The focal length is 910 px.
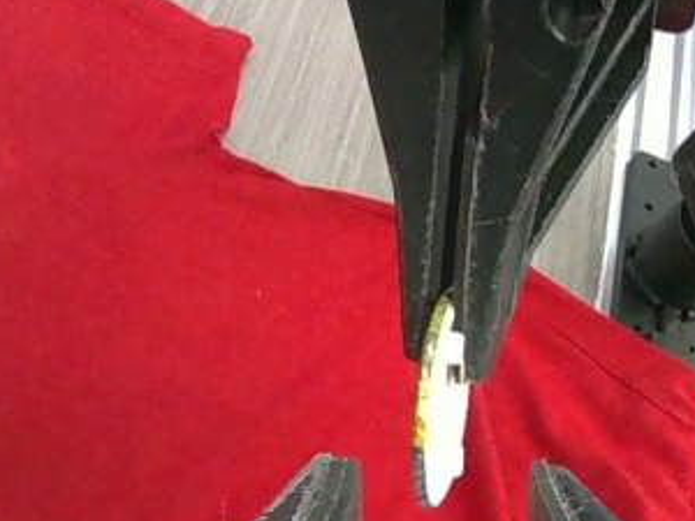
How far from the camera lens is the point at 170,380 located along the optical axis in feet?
1.507

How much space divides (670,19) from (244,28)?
1.474 ft

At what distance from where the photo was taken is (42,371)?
0.445 metres

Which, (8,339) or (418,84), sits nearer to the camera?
(418,84)

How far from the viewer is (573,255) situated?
0.582 metres

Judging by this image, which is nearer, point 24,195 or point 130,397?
point 130,397

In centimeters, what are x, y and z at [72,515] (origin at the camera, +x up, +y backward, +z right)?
(-11.5, -41.4, -12.2)

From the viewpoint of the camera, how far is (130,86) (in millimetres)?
544

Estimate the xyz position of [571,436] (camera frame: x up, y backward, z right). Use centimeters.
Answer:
(-10.0, -50.1, 12.7)

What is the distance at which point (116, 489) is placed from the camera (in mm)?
425

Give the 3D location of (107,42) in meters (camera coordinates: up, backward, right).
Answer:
(0.122, -0.556, -0.135)

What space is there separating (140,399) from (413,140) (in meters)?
0.327

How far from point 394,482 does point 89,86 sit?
10.88 inches

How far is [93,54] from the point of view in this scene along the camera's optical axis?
549 mm

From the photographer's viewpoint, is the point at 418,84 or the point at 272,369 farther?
the point at 272,369

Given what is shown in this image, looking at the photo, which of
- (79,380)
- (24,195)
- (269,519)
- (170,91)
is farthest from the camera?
(170,91)

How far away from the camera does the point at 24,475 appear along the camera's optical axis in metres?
0.418

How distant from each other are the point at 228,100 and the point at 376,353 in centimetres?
17.7

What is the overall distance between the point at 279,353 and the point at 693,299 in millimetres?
262

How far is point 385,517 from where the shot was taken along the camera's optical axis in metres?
0.450

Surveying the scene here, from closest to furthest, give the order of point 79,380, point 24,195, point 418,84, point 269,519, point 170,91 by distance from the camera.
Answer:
point 269,519, point 418,84, point 79,380, point 24,195, point 170,91

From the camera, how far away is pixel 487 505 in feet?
1.497

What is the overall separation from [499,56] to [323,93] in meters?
0.457
